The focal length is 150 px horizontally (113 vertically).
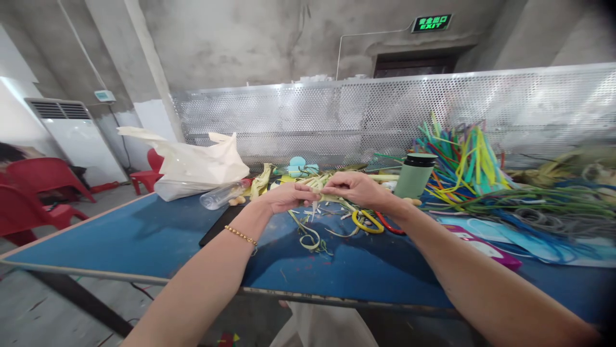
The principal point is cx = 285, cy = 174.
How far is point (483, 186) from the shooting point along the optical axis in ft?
1.530

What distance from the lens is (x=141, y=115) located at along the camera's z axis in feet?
7.138

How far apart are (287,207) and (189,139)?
737 millimetres

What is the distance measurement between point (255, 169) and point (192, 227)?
49.4cm

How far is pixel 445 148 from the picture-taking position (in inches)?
23.53

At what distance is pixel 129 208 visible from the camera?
0.475m

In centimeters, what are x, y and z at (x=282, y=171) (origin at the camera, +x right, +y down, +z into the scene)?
(-1.3, -2.2, 76.7)

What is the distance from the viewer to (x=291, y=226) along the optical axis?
354 millimetres

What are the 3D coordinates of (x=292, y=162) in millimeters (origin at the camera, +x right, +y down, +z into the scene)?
(41, -79, 741)

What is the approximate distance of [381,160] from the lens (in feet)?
2.996

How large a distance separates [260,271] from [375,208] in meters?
0.228

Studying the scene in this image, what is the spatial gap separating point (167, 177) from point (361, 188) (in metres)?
0.553

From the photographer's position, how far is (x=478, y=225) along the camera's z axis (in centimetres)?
32.4

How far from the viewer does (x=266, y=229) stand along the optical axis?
0.348m

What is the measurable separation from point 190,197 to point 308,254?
0.475 metres

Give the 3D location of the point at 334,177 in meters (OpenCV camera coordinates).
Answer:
(0.100, 0.007, 0.301)

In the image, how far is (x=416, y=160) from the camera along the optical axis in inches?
16.72
